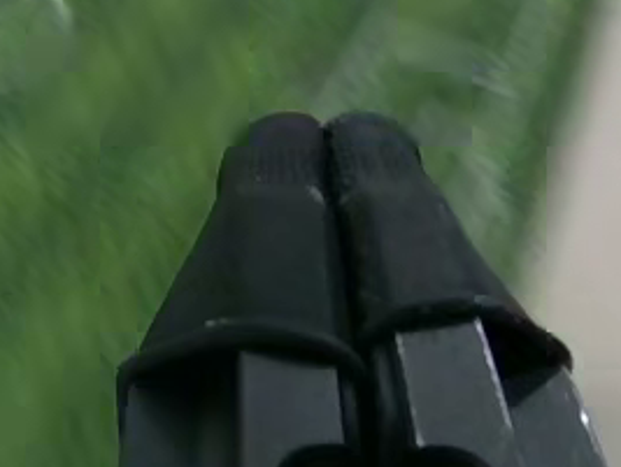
The z-distance from the camera to point (x=98, y=207) is 155 mm.
Between point (x=98, y=207) and point (x=296, y=226), the distance is 89 mm.
The real-world distance between point (x=231, y=121) and point (x=459, y=286) is approximately 106 mm.
From where the picture was taken, point (x=231, y=121) is about 170 mm away.
Looking through the camera, point (x=296, y=226) is about 73 mm away.
